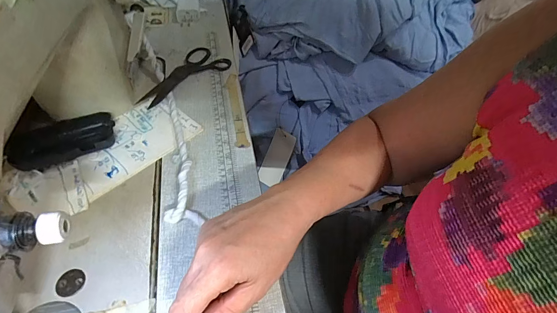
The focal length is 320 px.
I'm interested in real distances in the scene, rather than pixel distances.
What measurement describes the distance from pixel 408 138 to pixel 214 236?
219mm

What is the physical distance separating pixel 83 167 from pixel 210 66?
0.794 feet

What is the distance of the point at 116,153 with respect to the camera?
38.9 cm

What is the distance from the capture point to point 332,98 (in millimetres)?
577

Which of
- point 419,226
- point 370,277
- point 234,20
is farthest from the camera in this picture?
point 234,20

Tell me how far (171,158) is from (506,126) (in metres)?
0.34

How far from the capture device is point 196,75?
1.626 ft

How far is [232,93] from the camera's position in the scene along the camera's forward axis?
47.4 centimetres

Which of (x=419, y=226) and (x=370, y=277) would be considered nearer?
(x=419, y=226)

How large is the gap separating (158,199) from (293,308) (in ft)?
0.91

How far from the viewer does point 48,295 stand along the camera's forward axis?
0.928 ft

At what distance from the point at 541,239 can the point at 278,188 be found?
0.18 meters

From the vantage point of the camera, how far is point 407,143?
33.2cm

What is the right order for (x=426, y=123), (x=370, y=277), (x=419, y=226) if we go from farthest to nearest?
(x=370, y=277) → (x=426, y=123) → (x=419, y=226)

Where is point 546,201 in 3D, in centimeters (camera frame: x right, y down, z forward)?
(16.3, 2.8, 19.2)

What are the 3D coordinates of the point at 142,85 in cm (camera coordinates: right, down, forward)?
(-20.7, -10.8, 48.1)

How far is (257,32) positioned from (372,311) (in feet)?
1.78

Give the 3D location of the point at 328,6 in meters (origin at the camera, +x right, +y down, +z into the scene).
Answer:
(0.089, -0.267, 0.564)

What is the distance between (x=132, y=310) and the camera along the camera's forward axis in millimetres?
279

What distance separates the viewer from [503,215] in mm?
213

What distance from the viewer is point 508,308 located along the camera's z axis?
7.92 inches

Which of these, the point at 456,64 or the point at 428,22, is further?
the point at 428,22

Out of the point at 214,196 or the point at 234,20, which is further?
the point at 234,20
